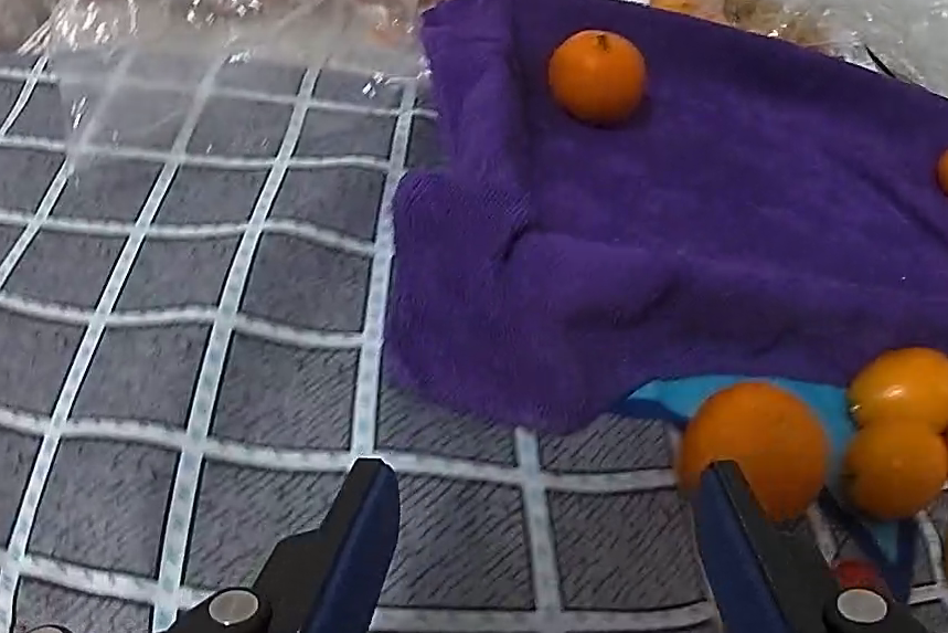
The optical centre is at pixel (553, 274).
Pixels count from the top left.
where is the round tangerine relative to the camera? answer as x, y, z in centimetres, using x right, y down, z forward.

(2.1, -9.4, 27.2)

